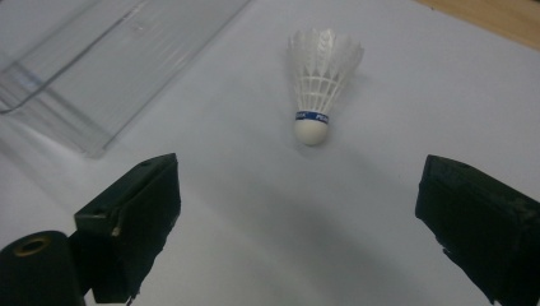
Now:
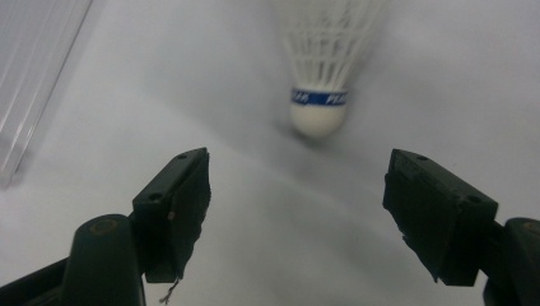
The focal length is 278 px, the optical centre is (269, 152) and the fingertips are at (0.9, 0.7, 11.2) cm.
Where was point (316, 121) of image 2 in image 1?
[309, 130]
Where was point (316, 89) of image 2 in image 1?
[310, 110]
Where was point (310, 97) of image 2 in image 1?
[306, 115]
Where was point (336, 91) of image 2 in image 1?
[322, 113]
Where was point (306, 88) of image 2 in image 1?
[304, 110]
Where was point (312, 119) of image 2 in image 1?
[307, 128]
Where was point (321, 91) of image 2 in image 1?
[313, 111]
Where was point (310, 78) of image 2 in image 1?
[307, 105]
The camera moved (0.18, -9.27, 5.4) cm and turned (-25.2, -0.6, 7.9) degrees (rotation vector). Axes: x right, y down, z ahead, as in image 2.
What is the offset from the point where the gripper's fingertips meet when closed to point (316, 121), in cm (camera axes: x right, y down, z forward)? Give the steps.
Match in image 1: (309, 130)
Lens distortion: small
Without the rotation = (309, 130) rotated by (25.2, 0.6, -7.9) degrees = (305, -13)
Shift in y = -13 - 121 = -134 px
Pixels from centre = -13 - 152 = -165 px
Depth = (focal length · move down - pixels from centre · move ahead) / shift = (278 · (-9.27) - (-165) · 5.4) / (-134) = (-2577.06 - (-891)) / (-134) = -1686.06 / (-134) = 12.6 cm
Right of the camera = (x - centre x) · depth / focal length = (316 - 269) · 12.6 / 278 = 2.1 cm
Down from the camera = (y - centre y) · depth / focal length = (121 - 152) · 12.6 / 278 = -1.4 cm
From the fingertips = (right, down, depth) - fingertips = (2.1, -1.4, 12.6) - (0.9, 0.7, 11.2) = (1.2, -2.1, 1.4) cm
If I closed now, would that point be between the fingertips? no
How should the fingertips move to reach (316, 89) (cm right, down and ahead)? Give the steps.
Match in image 1: (310, 110)
Lens distortion: small
Without the rotation = (310, 110) rotated by (25.2, 0.6, -7.9) degrees = (304, -41)
Shift in y = -41 - 89 = -130 px
Pixels from centre = -41 - 152 = -193 px
Depth = (focal length · move down - pixels from centre · move ahead) / shift = (278 · (-9.27) - (-193) · 5.4) / (-130) = (-2577.06 - (-1042.2)) / (-130) = -1534.86 / (-130) = 11.8 cm
Right of the camera = (x - centre x) · depth / focal length = (316 - 269) · 11.8 / 278 = 2.0 cm
Down from the camera = (y - centre y) · depth / focal length = (89 - 152) · 11.8 / 278 = -2.7 cm
From the fingertips = (right, down, depth) - fingertips = (2.0, -2.7, 11.8) - (0.9, 0.7, 11.2) = (1.1, -3.4, 0.6) cm
If I closed now, would that point be between the fingertips? no
